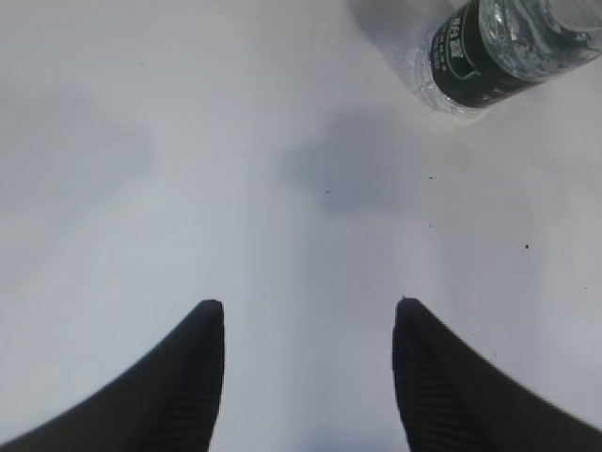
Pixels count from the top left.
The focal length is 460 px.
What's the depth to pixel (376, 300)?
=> 30.5 cm
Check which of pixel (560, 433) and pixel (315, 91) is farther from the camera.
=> pixel (315, 91)
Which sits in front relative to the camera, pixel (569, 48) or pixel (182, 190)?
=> pixel (569, 48)
